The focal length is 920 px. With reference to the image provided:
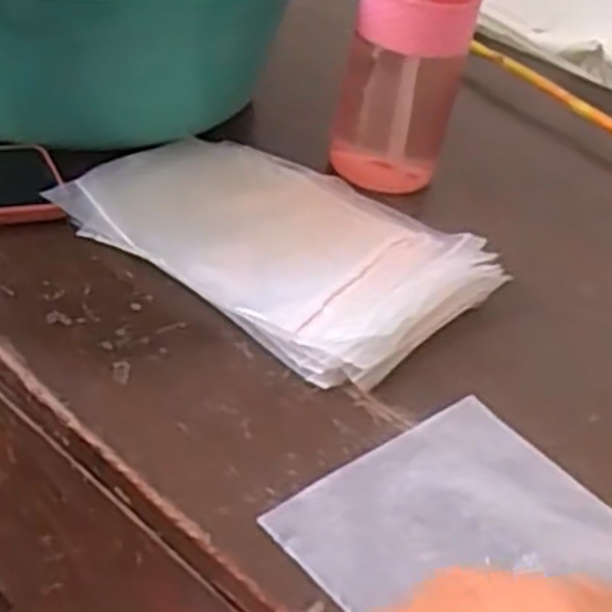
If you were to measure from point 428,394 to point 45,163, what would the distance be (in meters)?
0.274

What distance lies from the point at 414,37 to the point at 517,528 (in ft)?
0.973

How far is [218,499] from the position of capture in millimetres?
398

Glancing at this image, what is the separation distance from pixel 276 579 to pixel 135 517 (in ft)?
0.233

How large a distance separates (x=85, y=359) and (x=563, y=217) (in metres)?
0.360

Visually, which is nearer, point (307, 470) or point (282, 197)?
point (307, 470)

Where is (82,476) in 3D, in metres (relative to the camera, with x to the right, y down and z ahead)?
(-0.101, 0.076, 0.421)

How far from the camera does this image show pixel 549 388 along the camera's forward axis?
0.497 metres

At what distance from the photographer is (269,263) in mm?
512

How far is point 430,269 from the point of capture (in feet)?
1.715

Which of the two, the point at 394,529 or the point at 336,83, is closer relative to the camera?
the point at 394,529

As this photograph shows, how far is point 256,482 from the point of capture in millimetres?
407

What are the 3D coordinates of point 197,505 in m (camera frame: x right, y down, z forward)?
(-0.046, 0.083, 0.394)

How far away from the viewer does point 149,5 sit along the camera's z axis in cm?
48.1

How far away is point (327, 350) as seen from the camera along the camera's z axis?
465mm

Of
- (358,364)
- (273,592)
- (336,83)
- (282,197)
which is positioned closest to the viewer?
(273,592)

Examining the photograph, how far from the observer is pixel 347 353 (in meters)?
0.464

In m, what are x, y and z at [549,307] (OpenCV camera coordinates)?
(0.146, 0.000, 0.570)

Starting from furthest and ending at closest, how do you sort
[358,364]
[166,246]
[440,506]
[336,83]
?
[336,83]
[166,246]
[358,364]
[440,506]

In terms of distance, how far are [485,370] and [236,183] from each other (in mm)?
193

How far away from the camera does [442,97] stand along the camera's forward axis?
64.5 cm

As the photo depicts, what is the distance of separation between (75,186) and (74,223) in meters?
0.030

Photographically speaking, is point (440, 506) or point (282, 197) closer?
point (440, 506)
